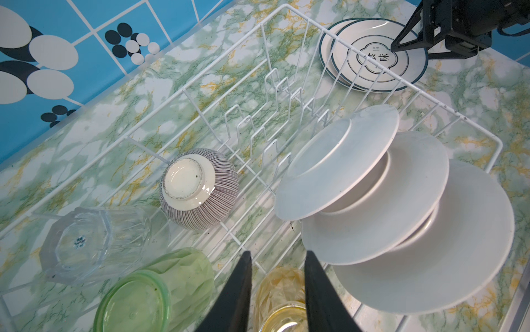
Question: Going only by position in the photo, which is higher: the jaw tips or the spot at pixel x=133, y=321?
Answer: The jaw tips.

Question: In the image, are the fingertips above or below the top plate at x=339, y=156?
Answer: Below.

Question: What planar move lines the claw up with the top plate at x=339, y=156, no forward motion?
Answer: 2.4 inches to the right; 0.3 inches up.

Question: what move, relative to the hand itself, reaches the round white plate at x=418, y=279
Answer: 4.5 inches to the right; 2.5 inches down; 1.1 inches forward.

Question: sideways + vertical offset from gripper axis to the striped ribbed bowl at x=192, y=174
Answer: 4.1 inches to the left; 1.5 inches down.

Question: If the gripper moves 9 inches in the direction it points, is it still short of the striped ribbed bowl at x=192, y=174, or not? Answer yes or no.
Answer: No.

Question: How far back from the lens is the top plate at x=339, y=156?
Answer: 6.9 inches.

